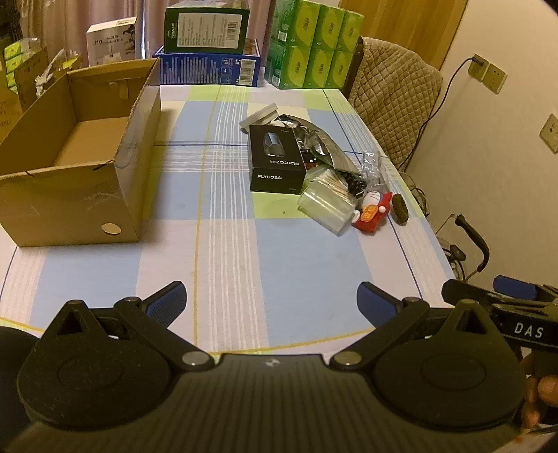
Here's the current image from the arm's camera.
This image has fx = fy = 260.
The point at (101, 55) has a depth from the camera of 18 inches.
The image puts the point at (238, 90) at a depth of 24 inches.
The point at (57, 225) is at a depth of 9 inches.
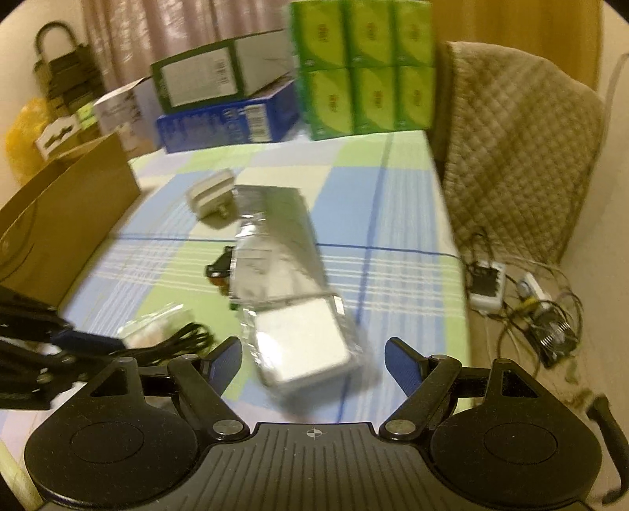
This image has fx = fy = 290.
The point at (141, 170) has a depth from the camera of 21 inches.
The image puts the point at (201, 197) at a depth of 13 inches.
The point at (136, 322) is at a depth of 10 inches.
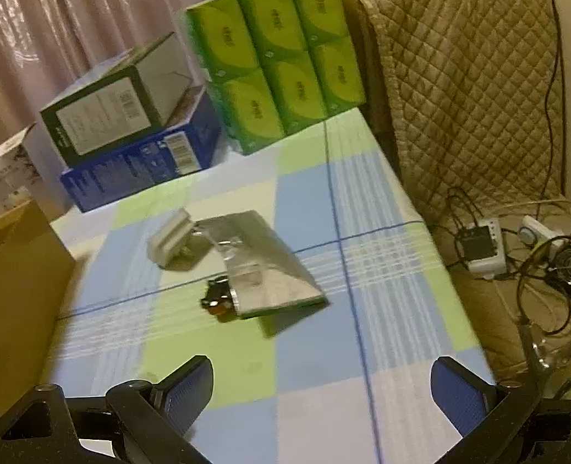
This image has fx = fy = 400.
The point at (353, 360) has a depth from the camera of 13 inches.
The image puts the point at (215, 437) at a depth of 12 inches.
The point at (384, 421) is at a depth of 11 inches.
